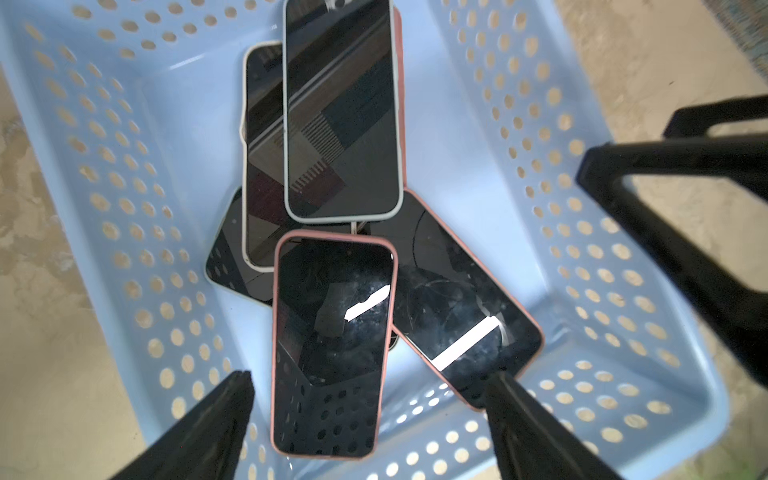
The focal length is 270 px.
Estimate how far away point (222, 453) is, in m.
0.080
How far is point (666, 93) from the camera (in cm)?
22.4
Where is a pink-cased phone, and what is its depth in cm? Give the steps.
Position in the image: (300, 234)
Opposite edges: (272, 341), (388, 351)
Span in pixels = √((388 − 272)² + (351 − 341)²) = 116 px
Actual span ≈ 7.3 cm
Depth = focal length × actual span / span in pixels = 270 × 7.3 / 116 = 17.0 cm
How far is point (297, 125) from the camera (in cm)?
17.1
